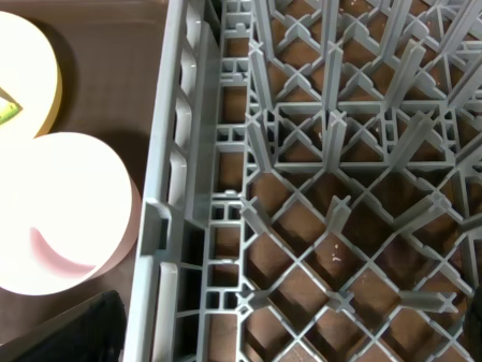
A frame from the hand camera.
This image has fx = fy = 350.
In this camera frame, is the yellow plate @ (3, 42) above or below where the gripper is pointing, i.e. should it move up or down? -> up
500 mm forward along the gripper axis — would that still leave it short of the yellow plate? (yes/no) -> No
